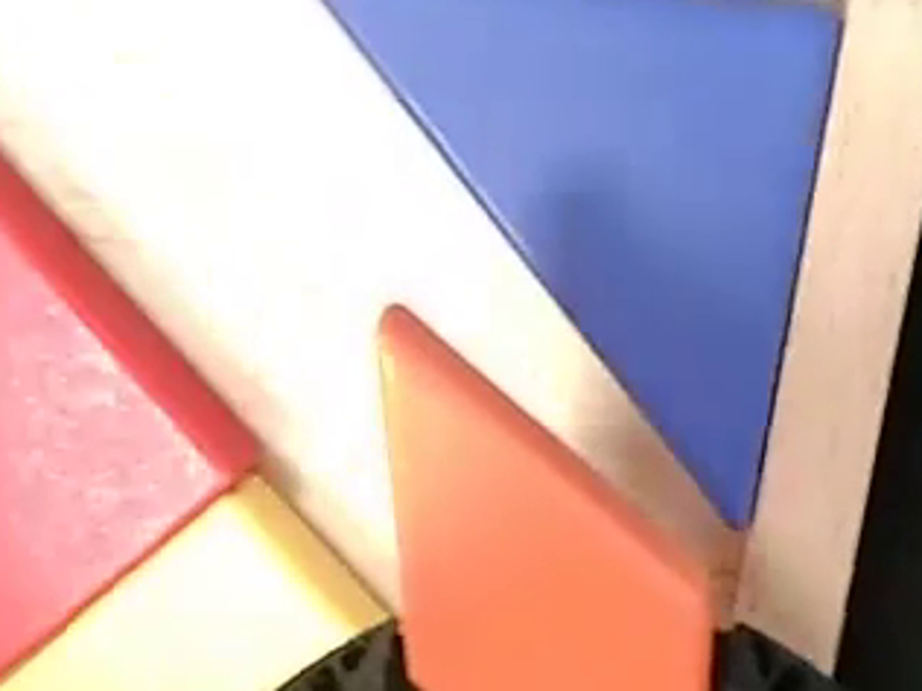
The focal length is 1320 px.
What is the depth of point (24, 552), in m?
0.141
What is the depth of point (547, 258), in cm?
12.2
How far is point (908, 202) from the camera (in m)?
0.116
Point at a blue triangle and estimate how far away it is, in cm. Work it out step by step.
Pixel: (611, 144)
Edge pixels: (511, 244), (823, 3)
Size in pixels = sqrt((823 - 511)^2 + (244 - 3)^2) = 394 px
Physical size ≈ 3.4 cm
Distance = focal length * physical size / size in pixels = 1320 * 3.4 / 394 = 11.4 cm
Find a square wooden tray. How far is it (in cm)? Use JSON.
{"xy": [888, 258], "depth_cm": 11.8}
